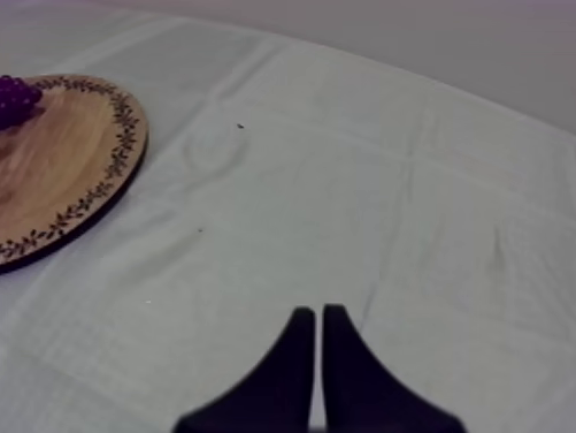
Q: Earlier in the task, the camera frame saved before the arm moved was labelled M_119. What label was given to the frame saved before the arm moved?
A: M_119
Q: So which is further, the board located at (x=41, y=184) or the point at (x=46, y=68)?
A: That's the point at (x=46, y=68).
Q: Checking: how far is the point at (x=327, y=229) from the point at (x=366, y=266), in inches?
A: Close to 1.7 inches.
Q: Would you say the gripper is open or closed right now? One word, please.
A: Closed
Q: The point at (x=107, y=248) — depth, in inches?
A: Roughly 12.2 inches from the viewpoint.
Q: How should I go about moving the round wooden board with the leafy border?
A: Keep it level and move it slowly so nothing on top rolls off.
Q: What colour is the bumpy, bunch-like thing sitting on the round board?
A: Purple
